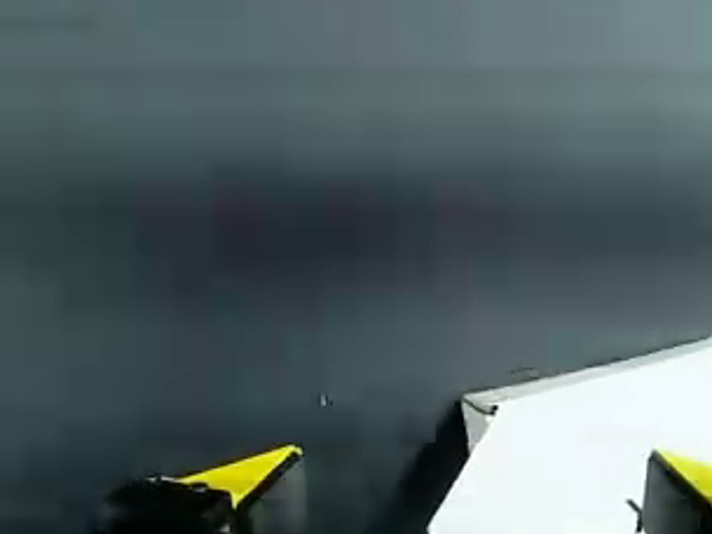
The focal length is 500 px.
Checking: how far is the box seen at [624, 525] from my camera right now?
15.7 centimetres.
distance camera the spot at [115, 90]
23.4 centimetres.
Verify: the spot at [214, 80] has smaller depth from the camera than the spot at [516, 457].
No.
how far is it the box seen at [624, 525] to the spot at [385, 516]
10.8 centimetres.
If I'm looking through this camera, how far away is the spot at [361, 8]?
24.1 centimetres.
camera to the spot at [558, 322] distance pls
22.3 centimetres.
